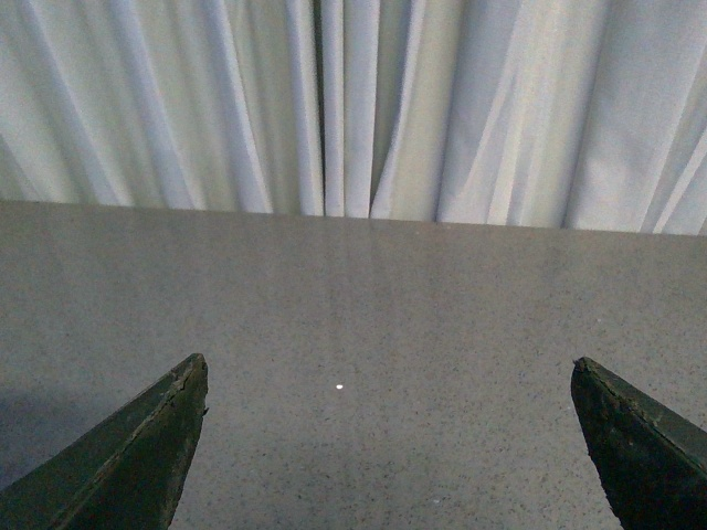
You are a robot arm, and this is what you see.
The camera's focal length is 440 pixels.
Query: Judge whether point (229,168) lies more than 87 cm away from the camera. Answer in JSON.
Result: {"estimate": false}
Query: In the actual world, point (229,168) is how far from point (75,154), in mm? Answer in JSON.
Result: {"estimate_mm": 270}
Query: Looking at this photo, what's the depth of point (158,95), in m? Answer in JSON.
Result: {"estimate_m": 0.634}
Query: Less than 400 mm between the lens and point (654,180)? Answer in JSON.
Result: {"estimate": false}
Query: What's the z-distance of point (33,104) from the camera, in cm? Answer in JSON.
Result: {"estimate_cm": 70.0}
